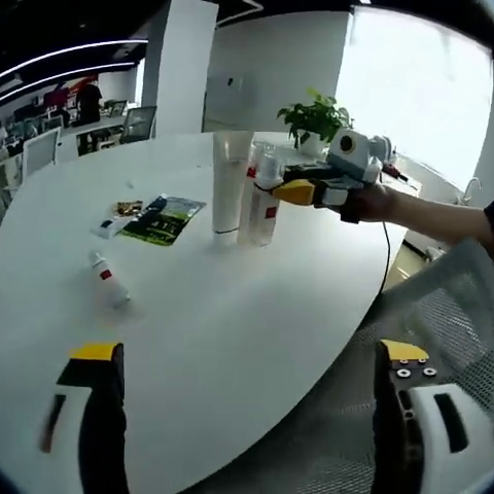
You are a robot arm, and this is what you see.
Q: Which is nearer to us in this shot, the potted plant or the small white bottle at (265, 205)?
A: The small white bottle, I think.
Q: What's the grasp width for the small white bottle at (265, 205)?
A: 3.1cm wide.
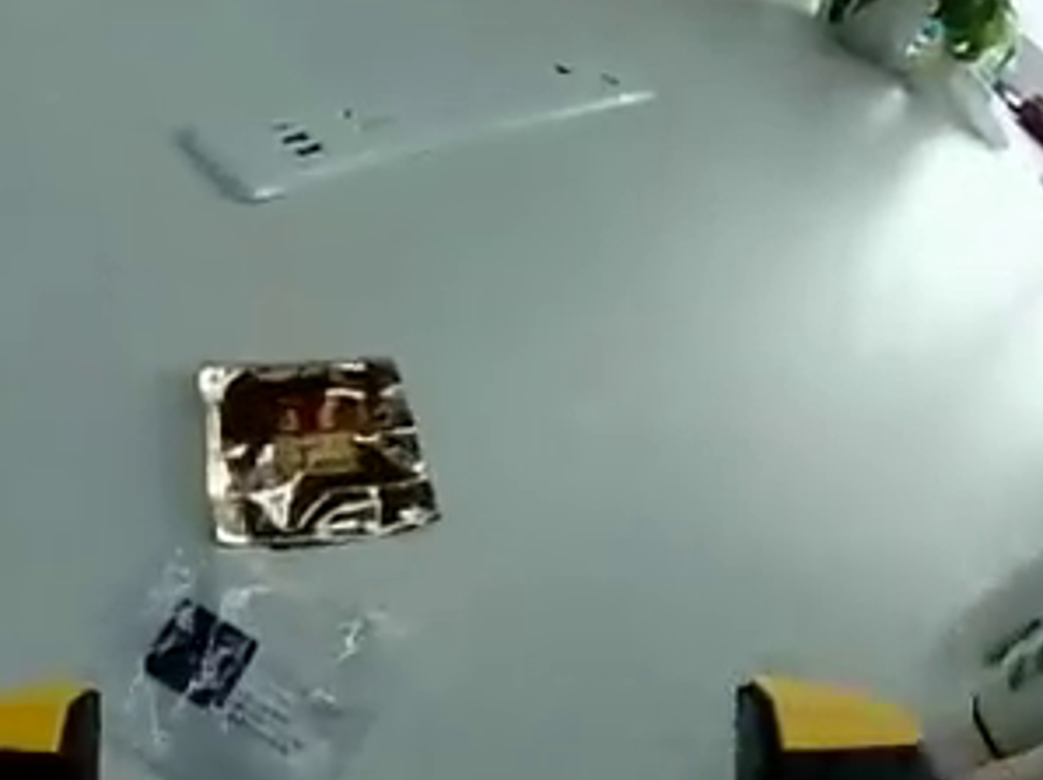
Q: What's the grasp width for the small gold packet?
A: 6.1cm wide.
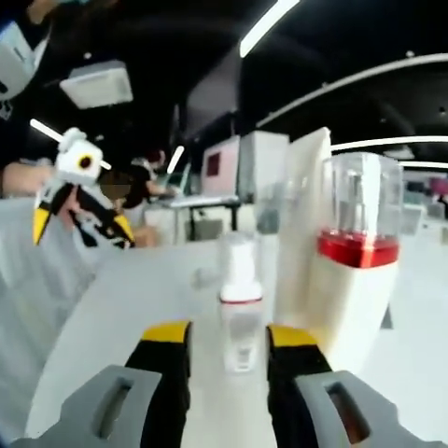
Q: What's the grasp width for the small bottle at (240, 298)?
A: 2.7cm wide.
